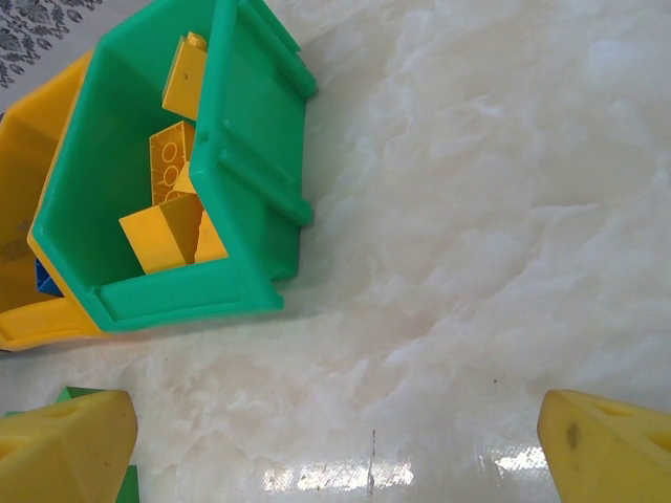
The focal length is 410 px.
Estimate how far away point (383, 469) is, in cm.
15.9
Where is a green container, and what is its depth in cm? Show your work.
Location: (257, 88)
Opposite edges: (58, 161), (301, 169)
Span in pixels = sqrt((301 - 58)^2 + (169 - 161)^2) = 243 px
True span ≈ 13.0 cm
Depth = focal length * true span / span in pixels = 410 * 13.0 / 243 = 21.9 cm
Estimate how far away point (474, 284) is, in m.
0.166
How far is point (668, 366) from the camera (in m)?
0.126
